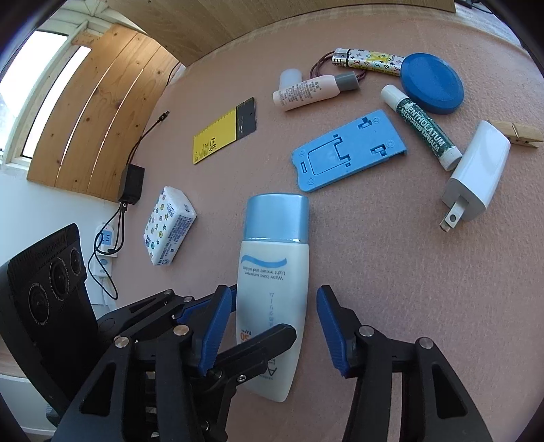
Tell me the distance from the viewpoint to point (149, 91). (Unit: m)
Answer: Around 0.366 m
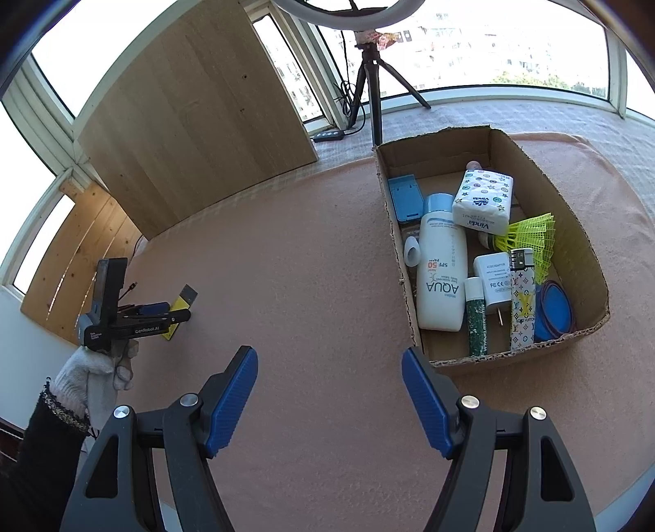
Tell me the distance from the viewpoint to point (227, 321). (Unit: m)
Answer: Around 0.311 m
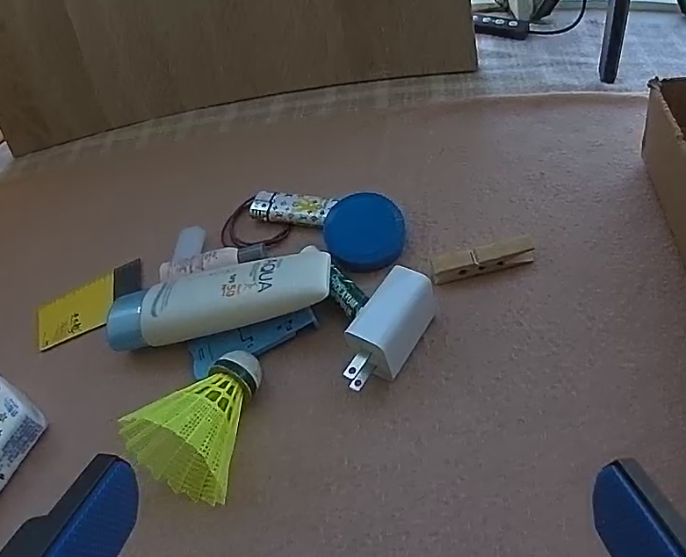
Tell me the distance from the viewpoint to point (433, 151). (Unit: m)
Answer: Around 0.379 m
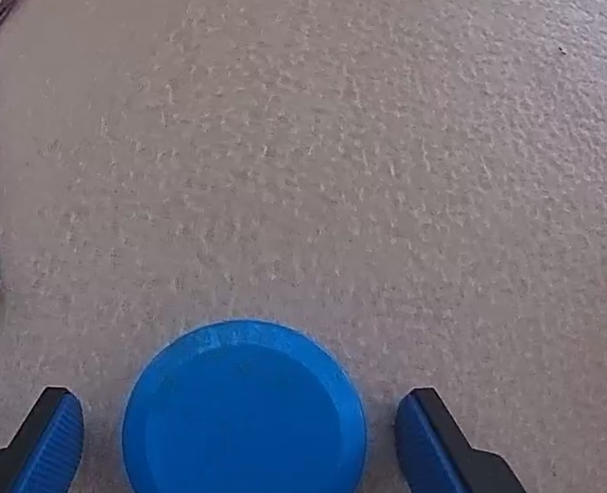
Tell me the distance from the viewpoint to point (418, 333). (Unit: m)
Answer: Around 0.129 m
